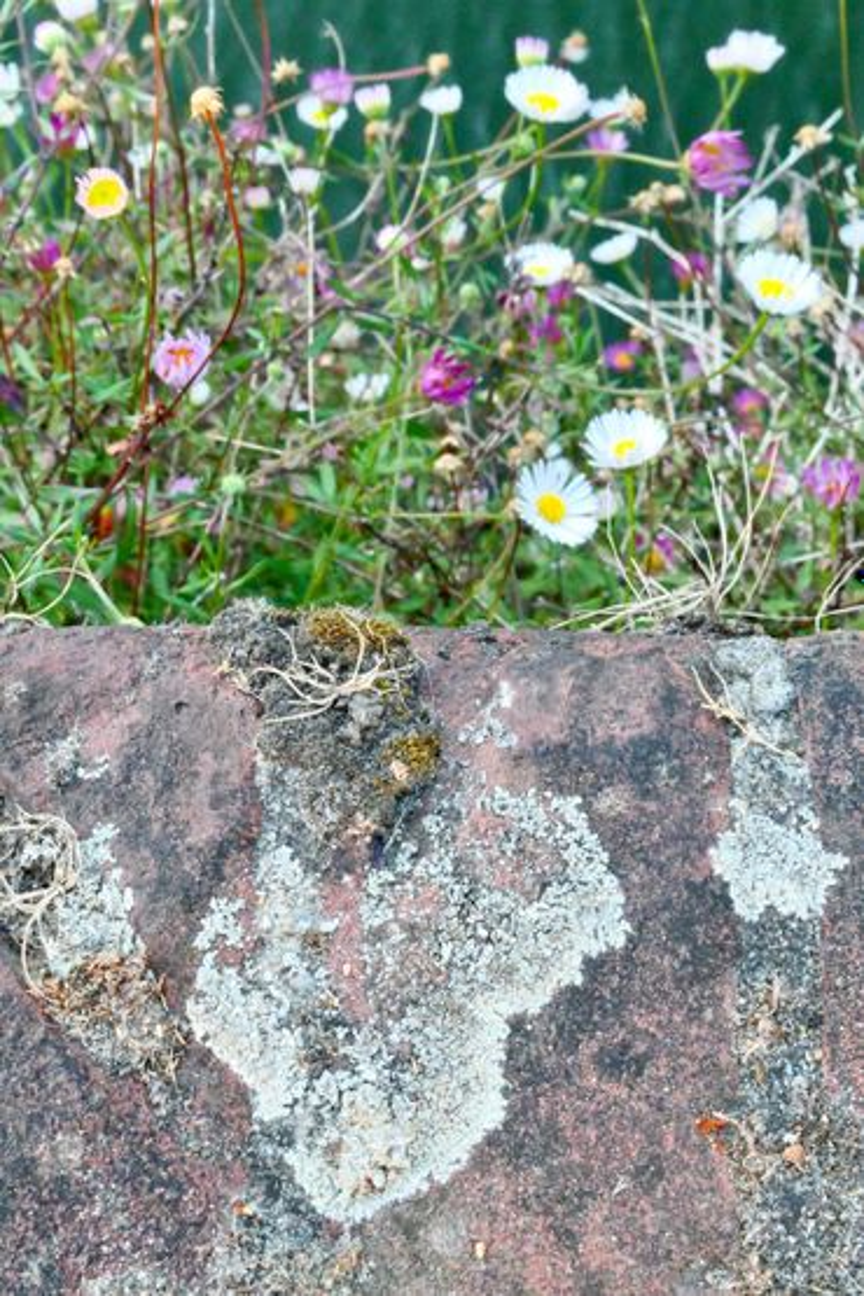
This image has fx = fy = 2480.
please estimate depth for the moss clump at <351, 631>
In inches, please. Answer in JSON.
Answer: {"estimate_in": 19.6}
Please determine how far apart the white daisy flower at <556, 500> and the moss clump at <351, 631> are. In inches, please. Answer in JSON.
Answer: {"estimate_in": 6.1}
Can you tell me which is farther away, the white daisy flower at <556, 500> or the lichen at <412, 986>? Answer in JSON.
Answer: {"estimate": "white daisy flower"}
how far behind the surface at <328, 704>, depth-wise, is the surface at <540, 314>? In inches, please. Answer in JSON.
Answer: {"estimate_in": 11.0}
